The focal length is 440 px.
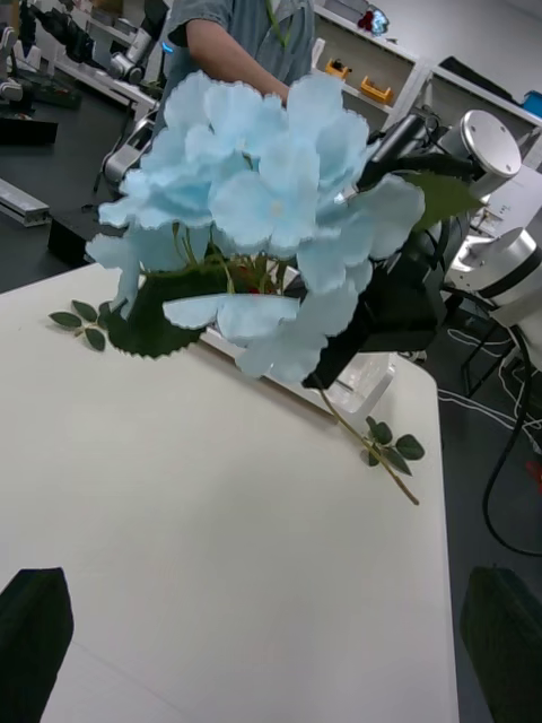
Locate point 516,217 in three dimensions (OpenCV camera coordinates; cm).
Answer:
(148.8, -86.8, 263.5)

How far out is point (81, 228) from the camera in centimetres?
227.1

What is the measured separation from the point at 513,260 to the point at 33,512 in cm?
52.3

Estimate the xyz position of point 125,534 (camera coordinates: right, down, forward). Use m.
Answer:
(-0.139, 0.169, 0.428)

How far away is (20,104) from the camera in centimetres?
349.8

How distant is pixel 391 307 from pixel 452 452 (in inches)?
89.24

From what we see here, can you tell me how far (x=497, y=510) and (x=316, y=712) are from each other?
1.999m

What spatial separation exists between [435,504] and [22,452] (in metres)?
0.567

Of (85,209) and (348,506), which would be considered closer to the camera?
(348,506)

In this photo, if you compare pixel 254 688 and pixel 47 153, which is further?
pixel 47 153

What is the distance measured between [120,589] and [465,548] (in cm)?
173.0

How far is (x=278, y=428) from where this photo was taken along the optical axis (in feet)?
2.168

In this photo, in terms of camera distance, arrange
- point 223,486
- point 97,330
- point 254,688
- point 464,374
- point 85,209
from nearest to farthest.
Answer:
point 254,688
point 223,486
point 97,330
point 85,209
point 464,374

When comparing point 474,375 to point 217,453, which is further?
point 474,375

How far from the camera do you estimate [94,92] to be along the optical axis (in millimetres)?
5681

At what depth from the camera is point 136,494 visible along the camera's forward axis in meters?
0.470

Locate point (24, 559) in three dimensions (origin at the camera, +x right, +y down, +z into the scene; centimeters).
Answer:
(-20.7, 16.8, 37.2)

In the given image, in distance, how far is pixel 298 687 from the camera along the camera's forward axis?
1.252 ft

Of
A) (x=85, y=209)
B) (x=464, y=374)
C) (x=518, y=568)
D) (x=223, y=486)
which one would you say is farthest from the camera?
(x=464, y=374)

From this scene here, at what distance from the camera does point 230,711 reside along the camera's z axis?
34.7 cm

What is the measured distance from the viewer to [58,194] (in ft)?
9.569

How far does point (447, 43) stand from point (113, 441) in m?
5.462

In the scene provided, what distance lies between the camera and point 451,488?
204.5cm
